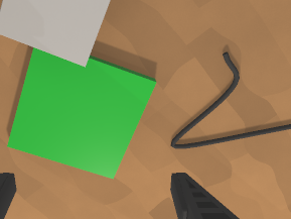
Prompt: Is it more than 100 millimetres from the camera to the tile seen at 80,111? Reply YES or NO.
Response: YES

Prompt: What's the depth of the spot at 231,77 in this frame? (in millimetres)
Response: 240

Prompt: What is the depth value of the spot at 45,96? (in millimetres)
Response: 223

